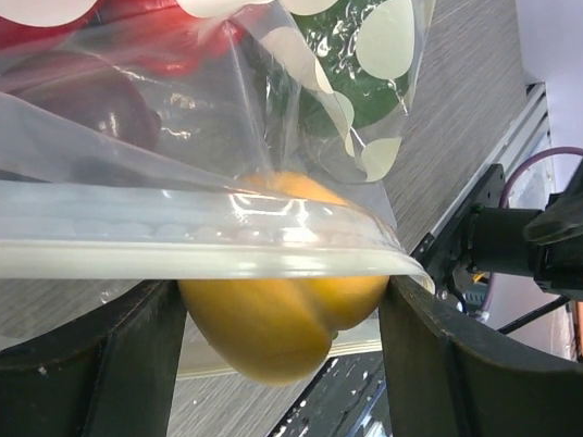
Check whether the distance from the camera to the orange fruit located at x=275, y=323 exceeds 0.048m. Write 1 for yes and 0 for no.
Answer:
1
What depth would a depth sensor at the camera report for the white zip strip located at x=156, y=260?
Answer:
0.083m.
